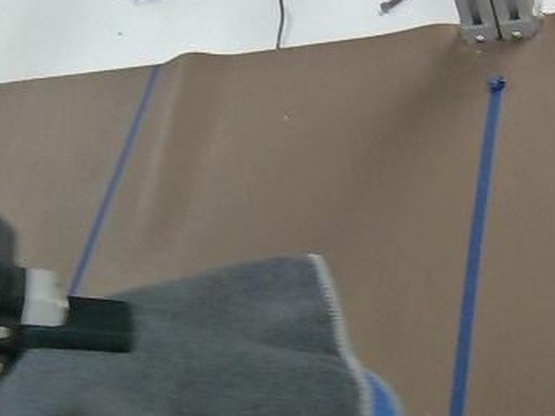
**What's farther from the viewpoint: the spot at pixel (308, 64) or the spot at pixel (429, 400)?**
The spot at pixel (308, 64)

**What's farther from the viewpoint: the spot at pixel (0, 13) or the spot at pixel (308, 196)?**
The spot at pixel (0, 13)

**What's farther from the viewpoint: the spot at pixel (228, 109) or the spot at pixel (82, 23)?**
The spot at pixel (82, 23)

